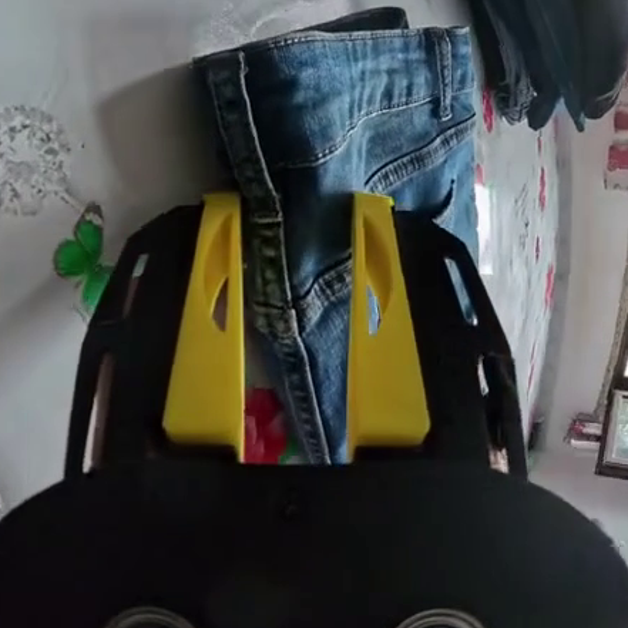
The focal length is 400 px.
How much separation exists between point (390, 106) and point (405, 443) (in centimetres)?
17.4

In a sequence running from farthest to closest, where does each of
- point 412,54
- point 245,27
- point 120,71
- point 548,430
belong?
point 548,430 → point 412,54 → point 245,27 → point 120,71

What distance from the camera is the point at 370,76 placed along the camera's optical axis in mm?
162

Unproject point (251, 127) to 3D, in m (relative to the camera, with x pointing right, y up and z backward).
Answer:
(-0.021, 0.061, -0.122)

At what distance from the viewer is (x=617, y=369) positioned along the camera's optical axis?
6.313ft

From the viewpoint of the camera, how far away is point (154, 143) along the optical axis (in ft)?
0.43

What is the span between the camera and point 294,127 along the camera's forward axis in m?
0.12

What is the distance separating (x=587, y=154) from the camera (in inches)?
53.14

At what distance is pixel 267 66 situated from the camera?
0.11 m

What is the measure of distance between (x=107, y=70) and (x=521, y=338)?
1099 millimetres

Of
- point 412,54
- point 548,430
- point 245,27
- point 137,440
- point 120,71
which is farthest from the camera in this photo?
point 548,430

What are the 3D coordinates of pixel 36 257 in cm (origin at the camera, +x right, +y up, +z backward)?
(-8.6, 1.2, -10.7)

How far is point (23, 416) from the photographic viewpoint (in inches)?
4.50

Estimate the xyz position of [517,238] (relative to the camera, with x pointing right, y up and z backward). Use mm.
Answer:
(422, 135, -761)

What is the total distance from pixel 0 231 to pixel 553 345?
223.8 centimetres

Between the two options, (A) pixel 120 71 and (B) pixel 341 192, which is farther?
(B) pixel 341 192

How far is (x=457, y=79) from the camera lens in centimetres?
22.1

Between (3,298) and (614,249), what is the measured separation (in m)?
2.02

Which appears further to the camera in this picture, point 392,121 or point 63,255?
point 392,121

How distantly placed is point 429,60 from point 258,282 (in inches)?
6.56

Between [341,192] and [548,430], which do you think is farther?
[548,430]

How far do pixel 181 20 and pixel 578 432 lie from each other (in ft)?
8.42

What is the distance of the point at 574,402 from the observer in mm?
1995
